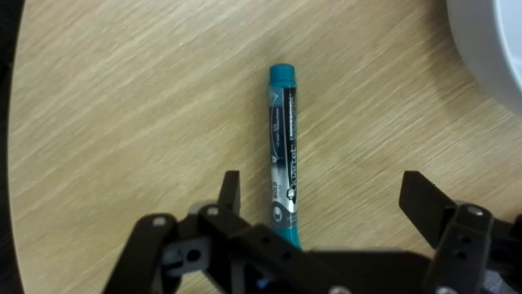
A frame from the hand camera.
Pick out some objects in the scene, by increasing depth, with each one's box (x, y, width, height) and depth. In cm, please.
1. white bowl: [447, 0, 75, 114], 13.6 cm
2. teal marker: [269, 64, 32, 184], 15.6 cm

